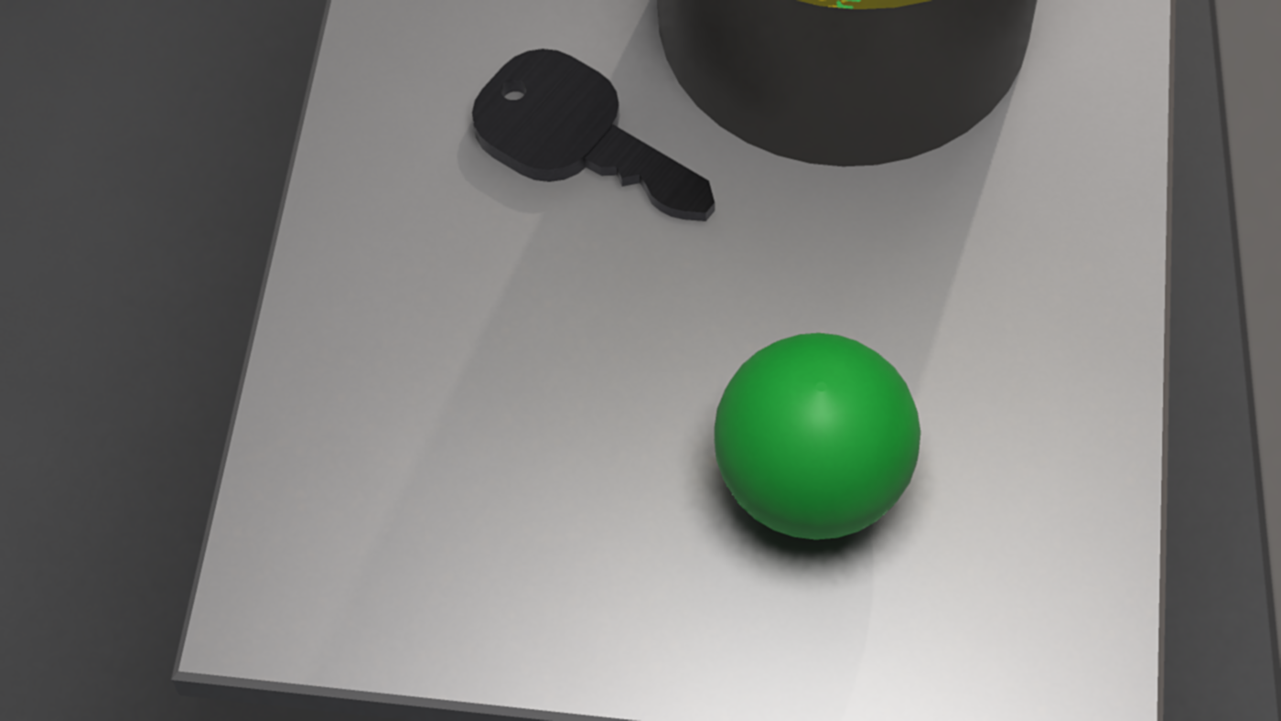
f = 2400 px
**Question:** How far are the ball @ (817, 435) and the key @ (576, 133) from each other? Answer in cm. Reply in plain English.
**Answer:** Somewhere around 7.7 centimeters.

**Question:** How far are the spot at (1178, 199) and the spot at (543, 16) from each other? Answer in cm. Reply in plain English.
**Answer:** Somewhere around 19.9 centimeters.

**Question:** How far are the spot at (397, 59) and the spot at (365, 190) from each other? Answer in cm. Reply in plain English.
**Answer:** Somewhere around 2.5 centimeters.

**Question:** How far are the spot at (980, 716) and the spot at (414, 185) from each other? Answer in cm. Reply in plain English.
**Answer:** Somewhere around 12.0 centimeters.

